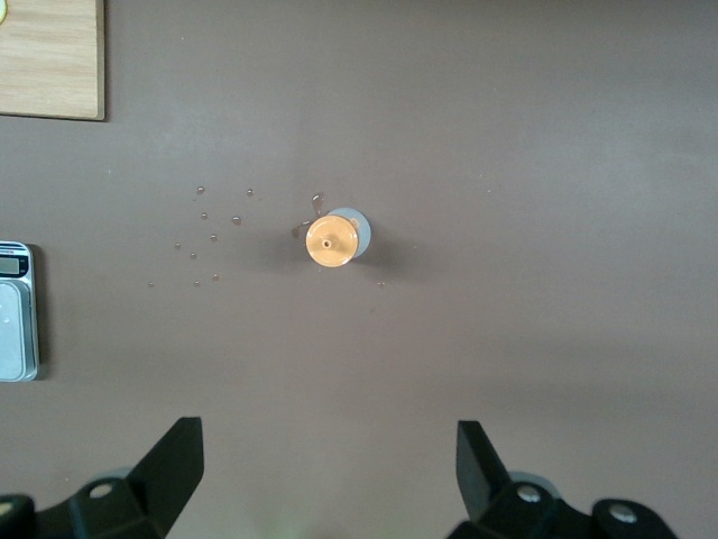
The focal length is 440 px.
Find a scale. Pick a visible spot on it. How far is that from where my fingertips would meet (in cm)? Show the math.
Where the fingertips would meet: at (333, 429), depth ~ 16.4 cm
Scale: at (17, 312), depth ~ 59.8 cm
Ahead = object depth - fingertip depth = 59.8 - 16.4 = 43.4 cm
Right of the fingertips ~ -46.9 cm
Down from the fingertips ~ -0.2 cm
Total distance = sqrt(ahead**2 + right**2 + down**2) = sqrt(43.4**2 + (-46.9)**2 + (-0.2)**2) = 63.9 cm
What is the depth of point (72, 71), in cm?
57.0
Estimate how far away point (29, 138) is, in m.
0.60
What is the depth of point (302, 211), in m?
0.60
